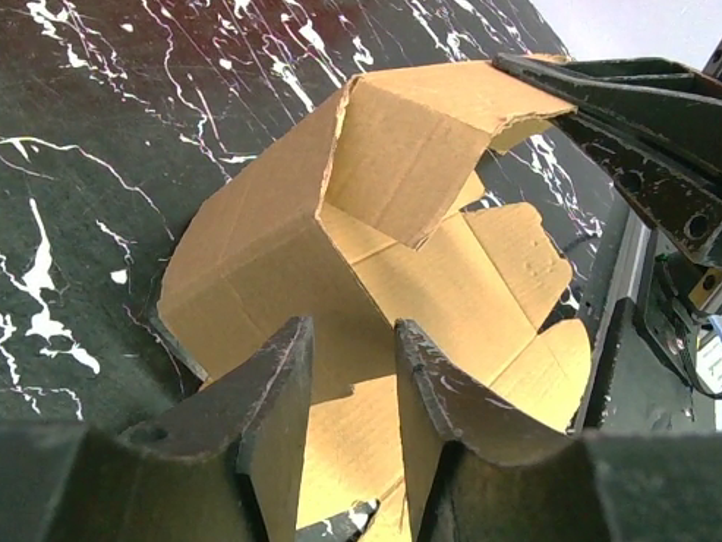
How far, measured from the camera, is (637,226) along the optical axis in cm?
55.0

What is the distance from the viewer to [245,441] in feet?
0.235

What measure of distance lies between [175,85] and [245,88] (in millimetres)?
40

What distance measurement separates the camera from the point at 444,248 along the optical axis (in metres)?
0.334

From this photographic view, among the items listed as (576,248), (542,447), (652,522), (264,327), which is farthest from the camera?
(576,248)

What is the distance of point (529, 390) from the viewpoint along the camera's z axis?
329 millimetres

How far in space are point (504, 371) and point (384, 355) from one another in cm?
18.0

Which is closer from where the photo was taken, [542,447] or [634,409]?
[542,447]

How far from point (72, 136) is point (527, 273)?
0.281 metres

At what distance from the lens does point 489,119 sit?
168mm

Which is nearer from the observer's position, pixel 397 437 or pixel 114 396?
pixel 114 396

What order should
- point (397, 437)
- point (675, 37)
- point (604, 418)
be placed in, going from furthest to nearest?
point (675, 37) > point (604, 418) > point (397, 437)

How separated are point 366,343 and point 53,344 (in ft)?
0.330

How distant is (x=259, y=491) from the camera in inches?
2.89

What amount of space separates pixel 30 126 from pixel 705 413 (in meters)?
0.493

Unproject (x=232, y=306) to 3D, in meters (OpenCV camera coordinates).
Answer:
(-0.038, 0.011, 0.168)

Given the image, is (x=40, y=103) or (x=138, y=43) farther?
(x=138, y=43)

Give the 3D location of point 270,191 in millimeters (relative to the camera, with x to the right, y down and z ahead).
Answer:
(-28, -24, 173)

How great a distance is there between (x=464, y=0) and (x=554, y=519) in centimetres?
56.8

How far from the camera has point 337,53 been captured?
354 mm

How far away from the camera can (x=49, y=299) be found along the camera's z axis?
0.184 metres

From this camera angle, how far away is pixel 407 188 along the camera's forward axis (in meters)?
0.164

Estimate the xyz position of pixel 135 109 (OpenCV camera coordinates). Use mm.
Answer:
(-95, -68, 239)
